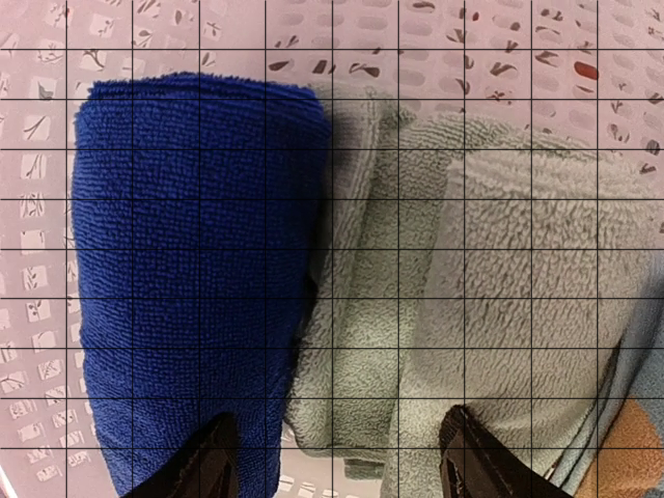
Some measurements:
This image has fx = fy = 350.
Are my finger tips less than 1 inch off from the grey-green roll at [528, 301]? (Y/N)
N
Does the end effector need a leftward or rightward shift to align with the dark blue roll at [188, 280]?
Left
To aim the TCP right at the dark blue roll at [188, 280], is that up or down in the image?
Up
